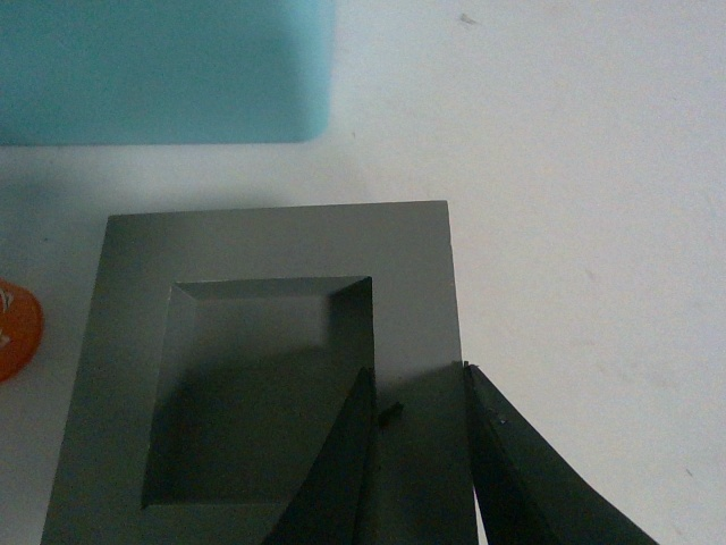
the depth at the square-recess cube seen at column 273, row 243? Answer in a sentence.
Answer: The depth of the square-recess cube seen at column 273, row 243 is 107mm.
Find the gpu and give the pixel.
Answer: I can't see the gpu here.
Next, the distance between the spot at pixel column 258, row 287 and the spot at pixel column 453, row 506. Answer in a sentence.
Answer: A string stretched from the spot at pixel column 258, row 287 to the spot at pixel column 453, row 506 would measure 63mm.
